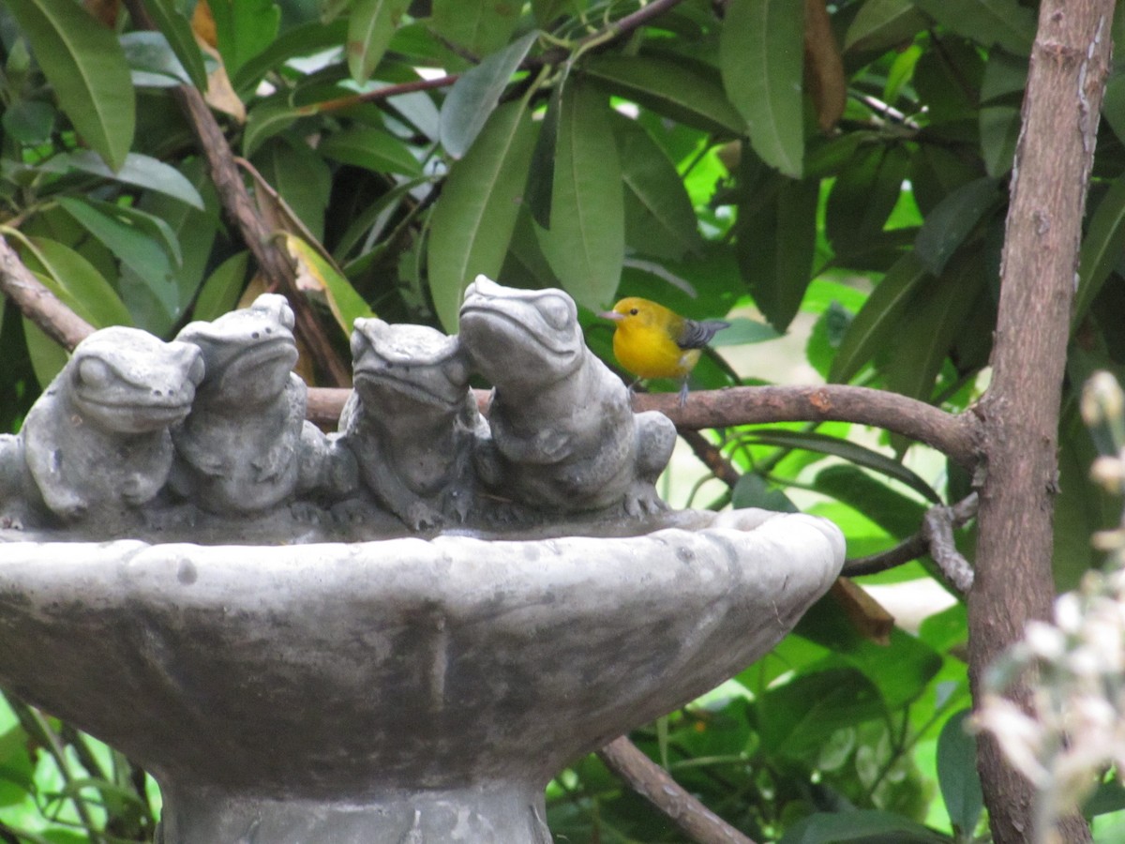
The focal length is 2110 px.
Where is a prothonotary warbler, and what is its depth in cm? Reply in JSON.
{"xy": [658, 339], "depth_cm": 207.1}
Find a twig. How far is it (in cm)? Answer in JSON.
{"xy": [781, 411], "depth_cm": 168.0}
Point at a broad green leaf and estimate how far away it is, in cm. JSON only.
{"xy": [478, 208], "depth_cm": 186.2}
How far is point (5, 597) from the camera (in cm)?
117.1
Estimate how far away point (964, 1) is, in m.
1.82
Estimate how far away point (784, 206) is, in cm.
211.6
